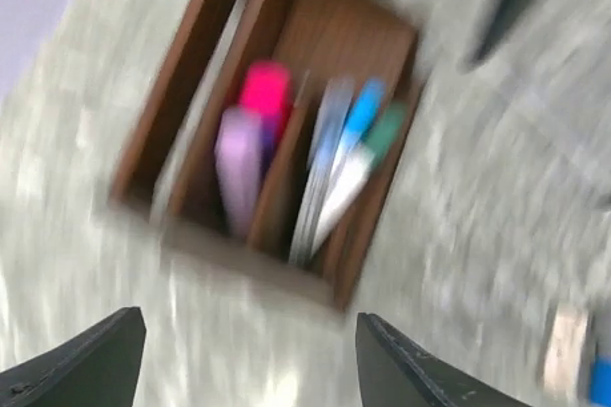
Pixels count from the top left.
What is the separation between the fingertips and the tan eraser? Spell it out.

Two hundred eighty-one millimetres

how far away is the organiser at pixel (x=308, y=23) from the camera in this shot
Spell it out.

Three hundred thirty-five millimetres

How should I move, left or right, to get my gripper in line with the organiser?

Right

